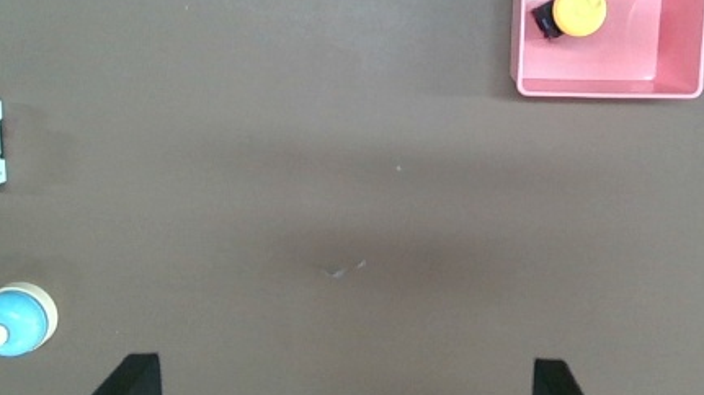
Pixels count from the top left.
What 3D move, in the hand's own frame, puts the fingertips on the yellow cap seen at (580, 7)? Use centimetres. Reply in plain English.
In gripper coordinates, the offset from the fingertips to the yellow cap seen at (580, 7) is 15.1 centimetres to the right, 12.5 centimetres up and 31.5 centimetres forward.
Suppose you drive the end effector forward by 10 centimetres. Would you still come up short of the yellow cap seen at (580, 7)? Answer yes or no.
Yes
